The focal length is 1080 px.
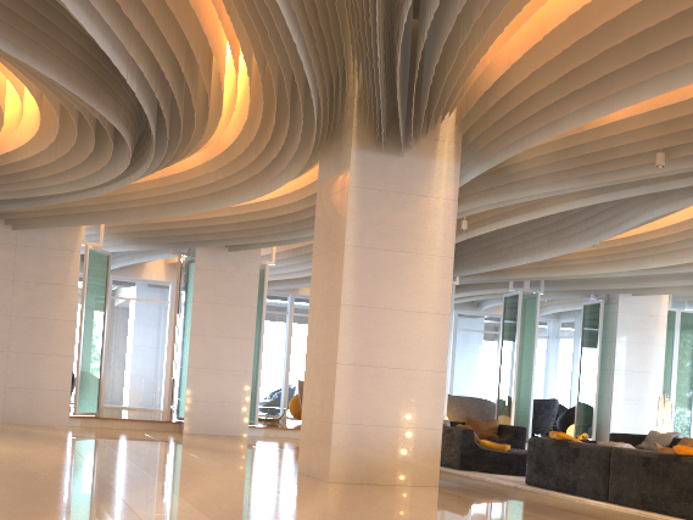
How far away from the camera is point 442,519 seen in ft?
27.4

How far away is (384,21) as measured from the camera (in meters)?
8.45

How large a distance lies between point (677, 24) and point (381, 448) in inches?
211

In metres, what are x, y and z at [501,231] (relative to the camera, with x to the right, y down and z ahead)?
(2.67, -0.47, 18.76)

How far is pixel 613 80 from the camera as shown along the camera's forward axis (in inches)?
361

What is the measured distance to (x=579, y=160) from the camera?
1227cm

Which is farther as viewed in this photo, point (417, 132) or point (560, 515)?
point (417, 132)

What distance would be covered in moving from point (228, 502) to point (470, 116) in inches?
201

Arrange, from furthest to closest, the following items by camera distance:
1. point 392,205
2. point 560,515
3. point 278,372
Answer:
point 278,372, point 392,205, point 560,515

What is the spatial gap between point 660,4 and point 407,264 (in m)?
4.44

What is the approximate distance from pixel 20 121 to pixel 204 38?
431cm

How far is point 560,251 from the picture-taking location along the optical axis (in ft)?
59.4

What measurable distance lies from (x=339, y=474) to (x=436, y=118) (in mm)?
3878

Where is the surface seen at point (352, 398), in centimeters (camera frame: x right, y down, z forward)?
(6, 146, 1130)

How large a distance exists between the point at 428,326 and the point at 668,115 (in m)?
3.24

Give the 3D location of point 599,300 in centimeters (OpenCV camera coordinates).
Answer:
(556, 88, 2364)

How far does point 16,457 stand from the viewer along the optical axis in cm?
1179

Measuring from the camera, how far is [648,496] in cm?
1003

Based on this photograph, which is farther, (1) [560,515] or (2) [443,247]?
(2) [443,247]

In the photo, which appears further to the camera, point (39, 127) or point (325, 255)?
point (39, 127)

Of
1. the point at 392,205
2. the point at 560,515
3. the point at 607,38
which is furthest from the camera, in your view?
the point at 392,205

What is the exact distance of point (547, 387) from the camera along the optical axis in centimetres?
3096

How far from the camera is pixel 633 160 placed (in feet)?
38.3
